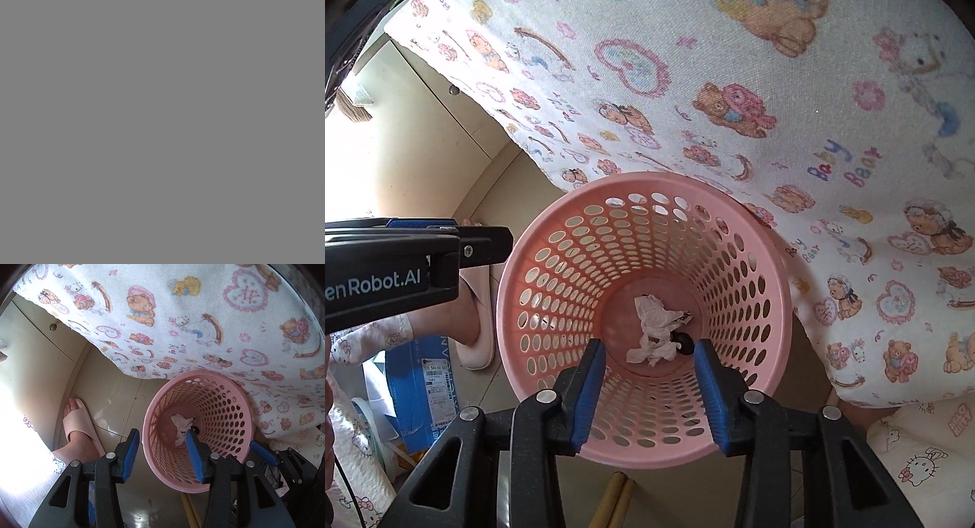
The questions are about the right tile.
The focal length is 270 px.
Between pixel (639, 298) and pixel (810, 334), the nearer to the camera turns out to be pixel (810, 334).
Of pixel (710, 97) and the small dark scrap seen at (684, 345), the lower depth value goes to pixel (710, 97).
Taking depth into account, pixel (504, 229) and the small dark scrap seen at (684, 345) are 32.4 cm apart.
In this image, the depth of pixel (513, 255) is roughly 20.9 cm.
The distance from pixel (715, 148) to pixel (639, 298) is 30.2 cm.
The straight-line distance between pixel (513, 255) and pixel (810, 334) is 27.6 cm.
